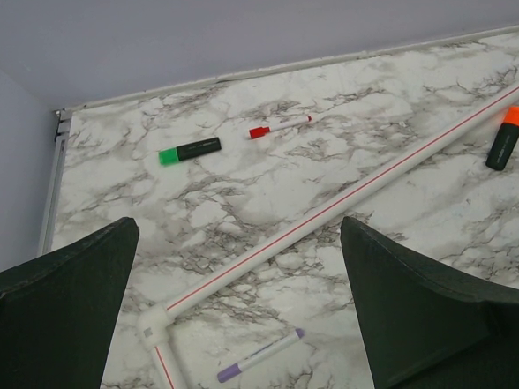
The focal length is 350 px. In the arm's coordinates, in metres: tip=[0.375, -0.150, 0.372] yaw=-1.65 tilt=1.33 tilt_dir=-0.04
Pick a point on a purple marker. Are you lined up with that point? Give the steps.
Purple marker: pixel (288, 340)
Where the gripper would land if it went straight down: (287, 309)
Offset right in the image ≈ 0.000 m
Offset up in the image ≈ -0.039 m
Image right, in the arm's axes = (cos(yaw), sin(yaw)) = (cos(-1.65), sin(-1.65)) = (-0.079, -0.997)
Image up, in the arm's axes = (-sin(yaw), cos(yaw)) = (0.997, -0.079)
Move = offset right · image right + offset up · image up = 0.000 · (-0.079, -0.997) + (-0.039) · (0.997, -0.079) = (-0.039, 0.003) m
Target = tip + move = (0.375, -0.150) + (-0.039, 0.003) = (0.336, -0.147) m
Length of the move = √((-0.039)² + 0.003²) = 0.039 m
Lined up (within 0.02 m)? 0.039 ≥ 0.02, so no
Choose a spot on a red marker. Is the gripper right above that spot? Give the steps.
Red marker: pixel (258, 132)
Where the gripper would land if it went straight down: (287, 309)
Offset right in the image ≈ -0.035 m
Offset up in the image ≈ 0.275 m
Image right, in the arm's axes = (cos(yaw), sin(yaw)) = (cos(-1.65), sin(-1.65)) = (-0.079, -0.997)
Image up, in the arm's axes = (-sin(yaw), cos(yaw)) = (0.997, -0.079)
Move = offset right · image right + offset up · image up = -0.035 · (-0.079, -0.997) + 0.275 · (0.997, -0.079) = (0.277, 0.013) m
Target = tip + move = (0.375, -0.150) + (0.277, 0.013) = (0.652, -0.137) m
Length of the move = √(0.277² + 0.013²) = 0.277 m
Lined up (within 0.02 m)? 0.277 ≥ 0.02, so no
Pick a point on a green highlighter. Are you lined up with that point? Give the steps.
Green highlighter: pixel (182, 153)
Where the gripper would land if it went straight down: (287, 309)
Offset right in the image ≈ -0.162 m
Offset up in the image ≈ 0.246 m
Image right, in the arm's axes = (cos(yaw), sin(yaw)) = (cos(-1.65), sin(-1.65)) = (-0.079, -0.997)
Image up, in the arm's axes = (-sin(yaw), cos(yaw)) = (0.997, -0.079)
Move = offset right · image right + offset up · image up = -0.162 · (-0.079, -0.997) + 0.246 · (0.997, -0.079) = (0.258, 0.142) m
Target = tip + move = (0.375, -0.150) + (0.258, 0.142) = (0.633, -0.008) m
Length of the move = √(0.258² + 0.142²) = 0.294 m
Lined up (within 0.02 m)? 0.294 ≥ 0.02, so no
